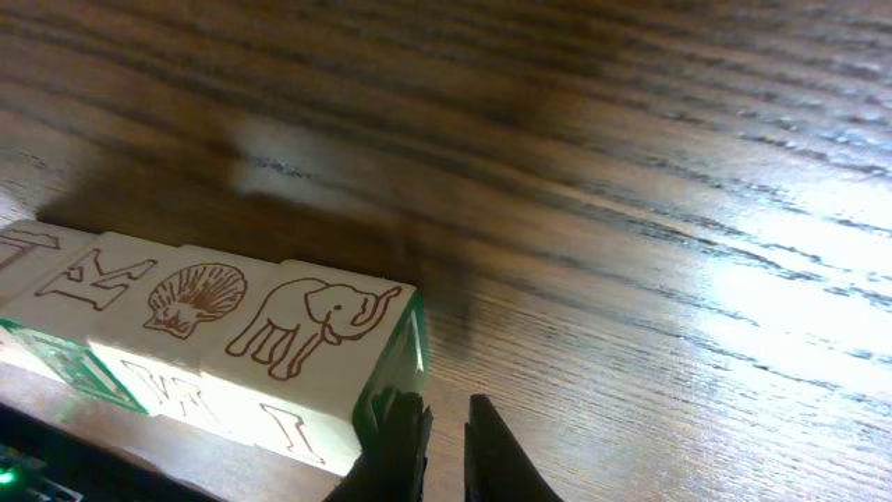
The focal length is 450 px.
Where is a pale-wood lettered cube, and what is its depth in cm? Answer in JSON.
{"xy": [296, 357], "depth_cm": 8.0}
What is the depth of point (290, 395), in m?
0.076
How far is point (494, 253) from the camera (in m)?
0.076
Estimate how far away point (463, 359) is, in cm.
9.9
